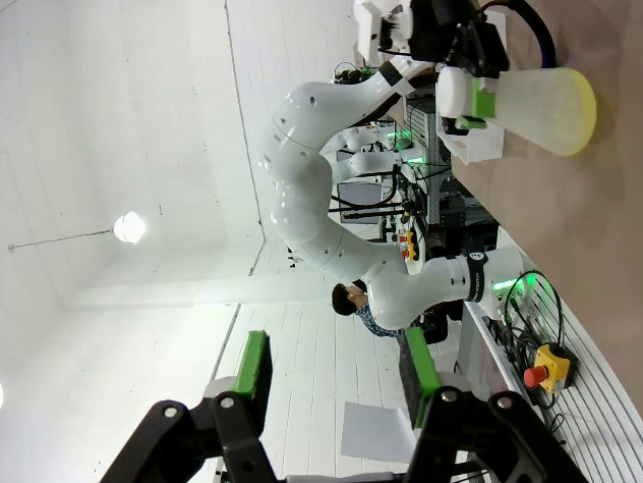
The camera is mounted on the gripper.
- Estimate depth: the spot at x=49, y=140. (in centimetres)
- 370 centimetres
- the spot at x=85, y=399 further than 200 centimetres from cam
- yep
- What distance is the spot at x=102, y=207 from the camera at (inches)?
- 188 inches
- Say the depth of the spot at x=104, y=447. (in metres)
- 2.14 metres
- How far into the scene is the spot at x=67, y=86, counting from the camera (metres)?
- 3.89 metres
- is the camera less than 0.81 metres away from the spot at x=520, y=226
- yep
